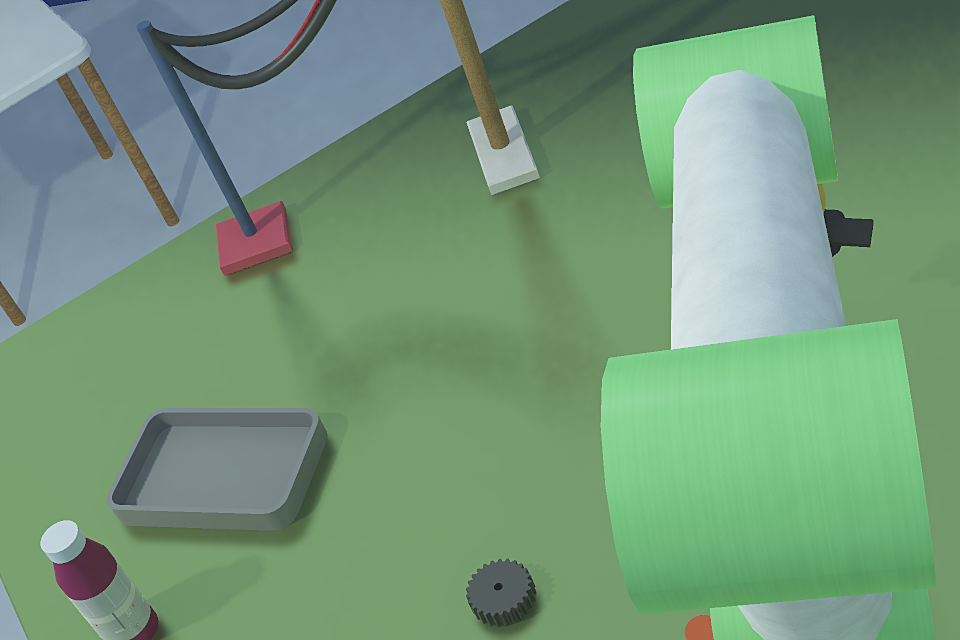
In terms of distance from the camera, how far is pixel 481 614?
1.071 meters

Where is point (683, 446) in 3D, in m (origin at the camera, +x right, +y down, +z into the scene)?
(0.074, 0.046, 0.530)

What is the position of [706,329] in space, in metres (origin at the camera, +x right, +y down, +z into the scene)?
(0.094, 0.004, 0.609)

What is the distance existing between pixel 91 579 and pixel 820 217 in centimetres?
63.6

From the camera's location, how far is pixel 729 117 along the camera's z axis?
2.650 feet

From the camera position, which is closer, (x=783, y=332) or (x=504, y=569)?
(x=783, y=332)

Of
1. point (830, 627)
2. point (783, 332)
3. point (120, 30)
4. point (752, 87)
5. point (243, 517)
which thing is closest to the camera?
point (783, 332)

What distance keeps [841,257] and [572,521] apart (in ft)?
1.104

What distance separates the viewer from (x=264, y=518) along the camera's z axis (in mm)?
1193

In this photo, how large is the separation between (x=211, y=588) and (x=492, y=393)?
0.927ft

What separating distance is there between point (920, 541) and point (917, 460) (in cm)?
3.1

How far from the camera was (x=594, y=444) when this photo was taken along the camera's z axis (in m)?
1.172

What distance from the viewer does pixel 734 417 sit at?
0.528 metres

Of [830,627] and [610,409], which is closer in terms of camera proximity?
[610,409]

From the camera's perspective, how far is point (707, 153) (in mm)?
775

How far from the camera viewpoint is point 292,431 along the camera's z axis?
4.185 feet

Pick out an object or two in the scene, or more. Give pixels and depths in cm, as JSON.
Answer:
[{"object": "tray", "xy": [219, 468], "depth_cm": 126.9}]

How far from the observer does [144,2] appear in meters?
3.899
